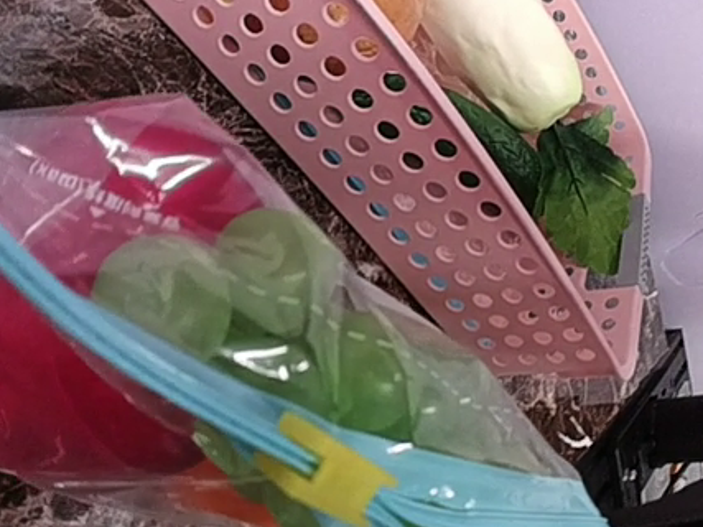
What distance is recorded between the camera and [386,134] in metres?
0.200

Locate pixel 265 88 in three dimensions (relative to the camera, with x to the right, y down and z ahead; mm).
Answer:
(-32, -66, 205)

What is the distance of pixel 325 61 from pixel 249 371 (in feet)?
0.442

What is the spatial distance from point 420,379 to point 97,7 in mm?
185

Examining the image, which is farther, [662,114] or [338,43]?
[662,114]

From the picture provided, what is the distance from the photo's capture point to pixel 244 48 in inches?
7.65

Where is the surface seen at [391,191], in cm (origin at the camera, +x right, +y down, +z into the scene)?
(1.5, -2.8, 21.9)

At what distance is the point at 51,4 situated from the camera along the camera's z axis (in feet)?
0.565

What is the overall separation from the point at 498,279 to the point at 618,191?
13.4cm

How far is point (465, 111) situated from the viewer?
266 mm

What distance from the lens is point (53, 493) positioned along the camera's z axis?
5.59 inches

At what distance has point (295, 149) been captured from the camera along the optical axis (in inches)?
8.84

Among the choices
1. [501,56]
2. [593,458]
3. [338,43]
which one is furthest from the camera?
[593,458]

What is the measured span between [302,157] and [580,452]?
0.951ft

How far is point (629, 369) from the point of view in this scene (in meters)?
0.242

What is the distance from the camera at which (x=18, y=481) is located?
0.136 m

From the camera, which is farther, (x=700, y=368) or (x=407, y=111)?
(x=700, y=368)

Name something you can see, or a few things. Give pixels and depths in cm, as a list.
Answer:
- pink basket (402, 167): 20.6 cm
- pale long vegetable (483, 18): 26.3 cm
